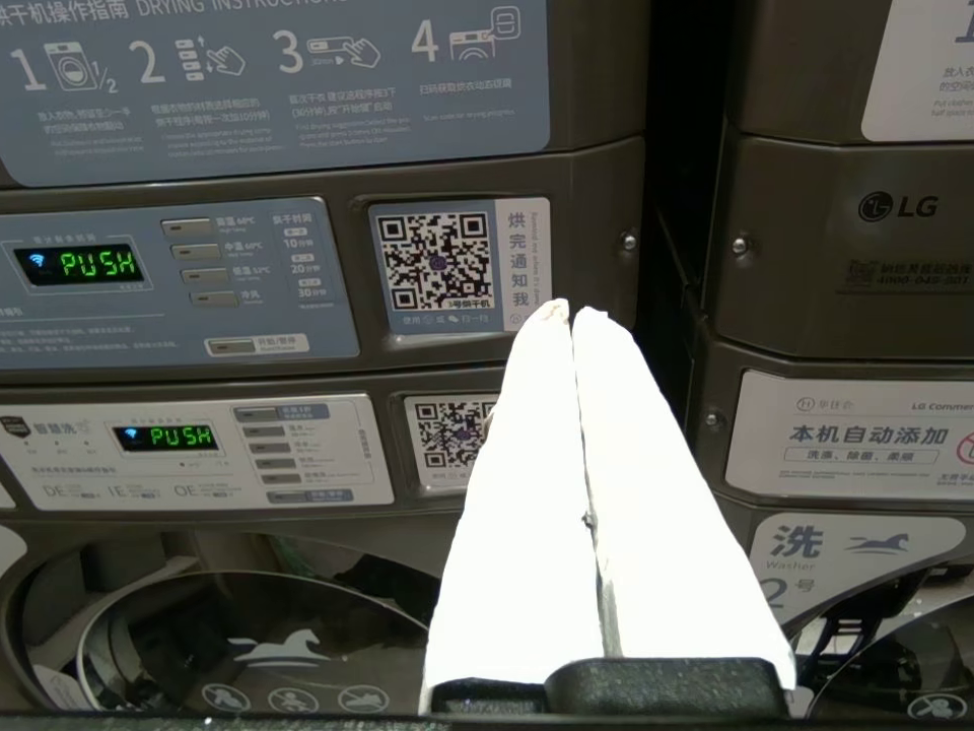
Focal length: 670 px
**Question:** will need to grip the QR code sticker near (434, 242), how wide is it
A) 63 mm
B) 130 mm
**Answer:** A)

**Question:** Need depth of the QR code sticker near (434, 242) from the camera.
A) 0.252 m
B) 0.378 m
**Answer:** B)

